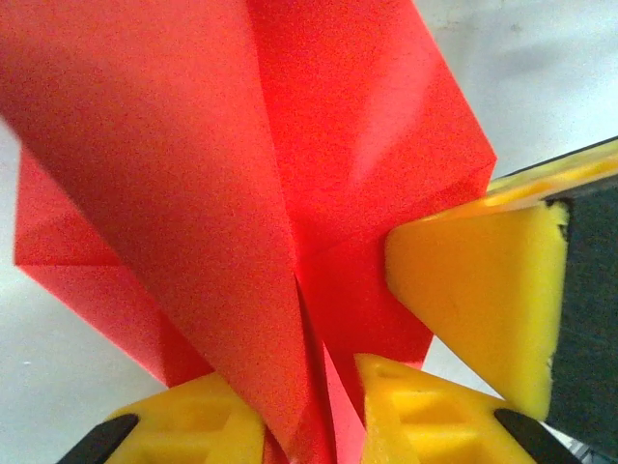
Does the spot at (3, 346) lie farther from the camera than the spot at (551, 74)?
No
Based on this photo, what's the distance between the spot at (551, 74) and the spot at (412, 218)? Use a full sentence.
The distance of the spot at (551, 74) from the spot at (412, 218) is about 0.105 metres.
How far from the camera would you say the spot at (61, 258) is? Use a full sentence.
The spot at (61, 258) has a depth from the camera of 0.071 metres.
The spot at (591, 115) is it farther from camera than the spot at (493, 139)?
Yes
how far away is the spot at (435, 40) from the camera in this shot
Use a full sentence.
The spot at (435, 40) sits 0.110 metres from the camera.
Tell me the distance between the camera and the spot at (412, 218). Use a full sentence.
Seen from the camera, the spot at (412, 218) lies at a depth of 0.084 metres.
